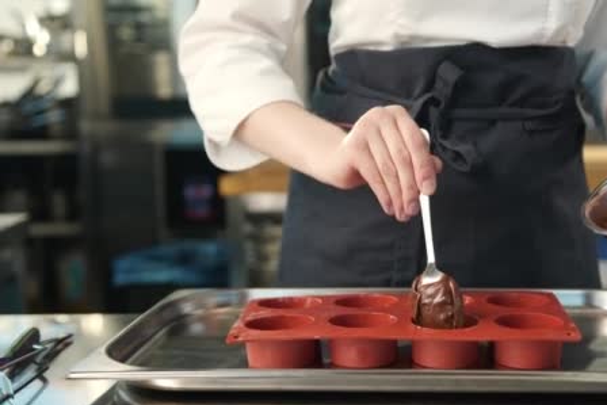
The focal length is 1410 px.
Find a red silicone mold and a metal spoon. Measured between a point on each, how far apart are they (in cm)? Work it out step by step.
Red silicone mold: at (392, 324), depth ≈ 118.2 cm
Metal spoon: at (427, 236), depth ≈ 125.2 cm
Offset in the image plane ≈ 7.9 cm
Depth offset = 125.2 - 118.2 = 7.0 cm
Straight-line distance = √(offset in the image plane² + depth offset²) = √(7.9² + 7.0²) = 10.6 cm
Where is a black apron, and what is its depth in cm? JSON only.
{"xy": [476, 184], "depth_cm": 146.5}
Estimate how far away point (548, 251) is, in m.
1.509
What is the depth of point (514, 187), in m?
1.484
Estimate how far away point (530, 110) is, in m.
1.489
